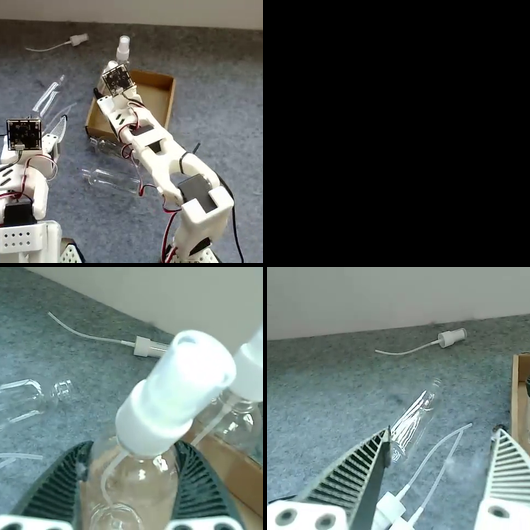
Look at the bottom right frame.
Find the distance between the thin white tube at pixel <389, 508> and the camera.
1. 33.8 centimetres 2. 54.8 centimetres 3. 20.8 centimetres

3.

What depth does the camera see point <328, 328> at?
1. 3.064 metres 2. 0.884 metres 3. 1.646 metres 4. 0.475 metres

4.

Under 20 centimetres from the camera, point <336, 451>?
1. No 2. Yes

1.

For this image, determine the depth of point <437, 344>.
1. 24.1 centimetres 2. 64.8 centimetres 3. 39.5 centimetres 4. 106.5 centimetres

3.

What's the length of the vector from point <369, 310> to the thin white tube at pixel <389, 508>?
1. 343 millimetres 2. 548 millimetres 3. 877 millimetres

1.

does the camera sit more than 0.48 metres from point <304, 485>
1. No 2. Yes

1.

